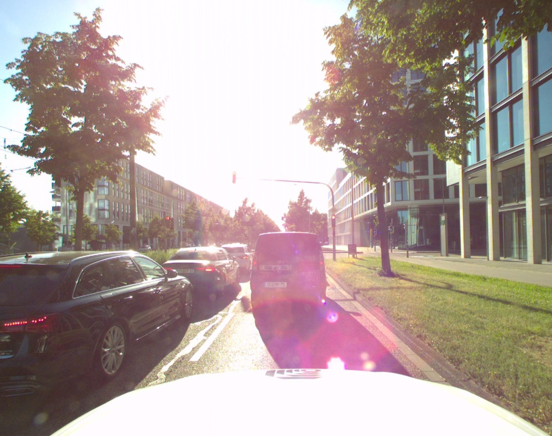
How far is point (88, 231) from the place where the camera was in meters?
52.0

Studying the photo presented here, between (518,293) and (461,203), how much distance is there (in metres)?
22.2

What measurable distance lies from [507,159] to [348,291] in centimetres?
1942

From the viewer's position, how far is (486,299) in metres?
7.71

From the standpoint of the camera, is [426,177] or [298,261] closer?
[298,261]

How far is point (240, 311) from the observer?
7.46m

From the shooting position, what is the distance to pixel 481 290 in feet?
29.1

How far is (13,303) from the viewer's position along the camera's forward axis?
313cm

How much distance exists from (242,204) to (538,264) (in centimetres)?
5633

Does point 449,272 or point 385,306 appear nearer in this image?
point 385,306

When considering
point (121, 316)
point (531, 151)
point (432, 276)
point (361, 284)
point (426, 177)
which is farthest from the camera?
point (426, 177)

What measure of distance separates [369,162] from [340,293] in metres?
5.68

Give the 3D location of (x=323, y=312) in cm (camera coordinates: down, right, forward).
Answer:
(204, 104, 725)

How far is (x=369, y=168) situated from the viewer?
528 inches

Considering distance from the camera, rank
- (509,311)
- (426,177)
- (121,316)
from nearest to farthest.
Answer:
(121,316) < (509,311) < (426,177)

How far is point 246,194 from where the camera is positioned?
7086 centimetres

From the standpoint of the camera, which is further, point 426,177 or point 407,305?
point 426,177

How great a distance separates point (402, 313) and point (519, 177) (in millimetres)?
24200

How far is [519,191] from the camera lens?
24.1 metres

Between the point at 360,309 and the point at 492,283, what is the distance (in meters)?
6.59

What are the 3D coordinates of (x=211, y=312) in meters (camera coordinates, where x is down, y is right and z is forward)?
(2.05, -1.39, 7.37)

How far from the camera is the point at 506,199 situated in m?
28.0

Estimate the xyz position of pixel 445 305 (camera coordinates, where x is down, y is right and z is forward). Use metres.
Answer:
(1.87, 3.67, 7.11)
